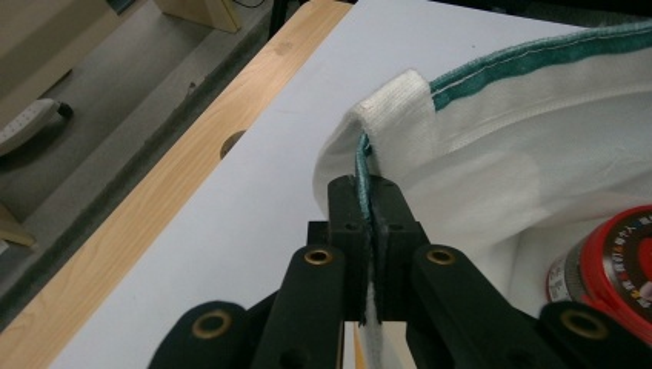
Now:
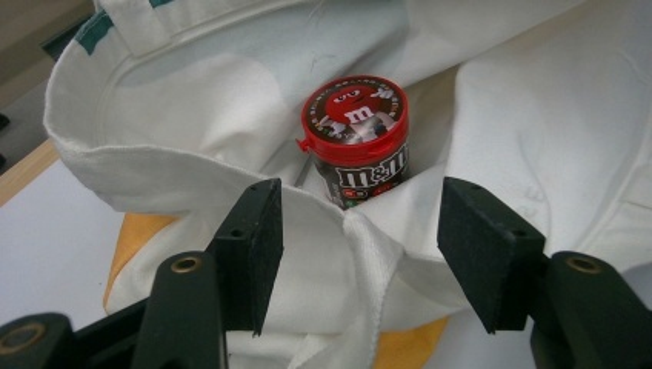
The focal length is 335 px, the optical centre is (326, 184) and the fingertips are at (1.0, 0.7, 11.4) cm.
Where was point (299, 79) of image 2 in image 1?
[575, 179]
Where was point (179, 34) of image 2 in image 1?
[450, 140]
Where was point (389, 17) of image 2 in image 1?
out of view
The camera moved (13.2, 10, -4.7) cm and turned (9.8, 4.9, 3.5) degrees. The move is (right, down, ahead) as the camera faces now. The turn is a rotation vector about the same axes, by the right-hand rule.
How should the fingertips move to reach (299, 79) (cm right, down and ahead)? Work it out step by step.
In image 1: (575, 179)
Lens distortion: small
Without the rotation = (575, 179) rotated by (-9.8, -4.9, -3.5) degrees = (536, 222)
Parallax in x = 536 - 299 = 237 px
Pixels from centre = 536 - 326 = 210 px
Depth = (focal length × move right - pixels from centre × move ahead) / parallax = (335 × 13.2 - 210 × (-4.7)) / 237 = (4422 - (-987)) / 237 = 5409 / 237 = 22.8 cm
Right of the camera = (x - centre x) × depth / focal length = (299 - 326) × 22.8 / 335 = -1.8 cm
Down from the camera = (y - centre y) × depth / focal length = (79 - 184) × 22.8 / 335 = -7.1 cm
Offset = (right, down, depth) - fingertips = (-1.8, -7.1, 22.8) - (1.0, 0.7, 11.4) = (-2.8, -7.8, 11.4) cm
Would the fingertips close on that exact spot? no
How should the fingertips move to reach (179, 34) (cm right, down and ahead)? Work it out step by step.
In image 1: (450, 140)
Lens distortion: small
Without the rotation = (450, 140) rotated by (-9.8, -4.9, -3.5) degrees = (416, 192)
Parallax in x = 416 - 179 = 237 px
Pixels from centre = 416 - 326 = 90 px
Depth = (focal length × move right - pixels from centre × move ahead) / parallax = (335 × 13.2 - 90 × (-4.7)) / 237 = (4422 - (-423)) / 237 = 4845 / 237 = 20.4 cm
Right of the camera ≈ -9.1 cm
Down from the camera ≈ -9.2 cm
Offset = (right, down, depth) - fingertips = (-9.1, -9.2, 20.4) - (1.0, 0.7, 11.4) = (-10.1, -9.9, 9.0) cm
Would the fingertips close on that exact spot? no
